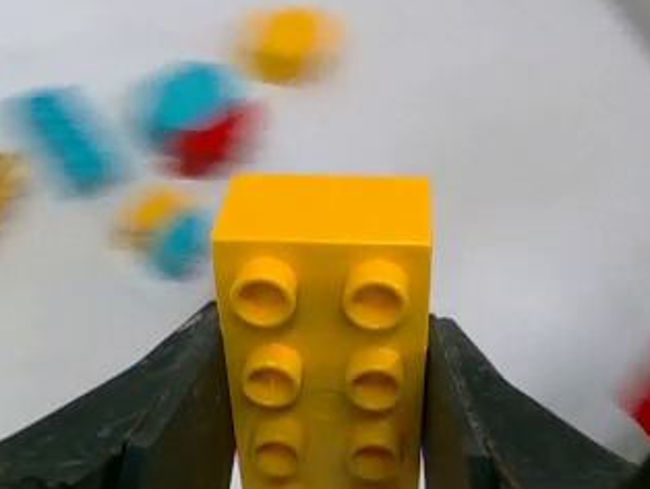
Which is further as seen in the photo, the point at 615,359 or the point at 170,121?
the point at 615,359

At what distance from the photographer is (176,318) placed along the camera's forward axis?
1.494 ft

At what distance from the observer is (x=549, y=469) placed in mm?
75

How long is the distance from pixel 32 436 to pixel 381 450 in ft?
0.21

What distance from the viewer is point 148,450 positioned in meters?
0.09

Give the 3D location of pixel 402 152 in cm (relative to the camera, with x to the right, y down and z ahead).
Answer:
(5.5, -6.5, 57.3)

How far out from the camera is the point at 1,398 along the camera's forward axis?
1.321ft

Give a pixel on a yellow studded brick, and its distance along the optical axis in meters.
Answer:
(321, 355), 0.124 meters

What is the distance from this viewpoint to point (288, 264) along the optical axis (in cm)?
11.6

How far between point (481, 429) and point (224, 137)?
41.9 cm

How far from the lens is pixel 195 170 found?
0.50 meters

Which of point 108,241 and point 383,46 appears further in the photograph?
point 383,46

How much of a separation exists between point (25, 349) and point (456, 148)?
33.0 cm

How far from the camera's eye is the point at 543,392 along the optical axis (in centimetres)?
52.8

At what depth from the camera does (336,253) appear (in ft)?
0.38

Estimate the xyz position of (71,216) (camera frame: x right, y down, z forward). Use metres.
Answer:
(-0.141, -0.016, 0.458)

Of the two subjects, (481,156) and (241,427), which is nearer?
(241,427)

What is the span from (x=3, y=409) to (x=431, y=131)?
344mm
